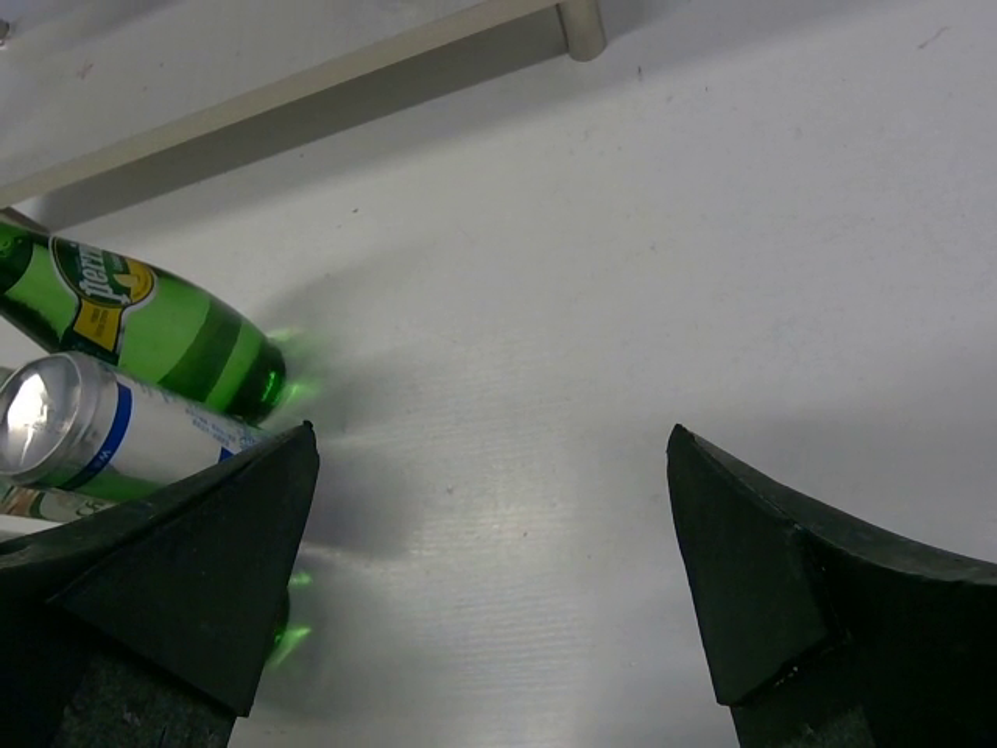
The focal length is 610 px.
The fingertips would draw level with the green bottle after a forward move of 101 millimeters.
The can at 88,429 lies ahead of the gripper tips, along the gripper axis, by 40 millimeters.
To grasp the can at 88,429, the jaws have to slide left.
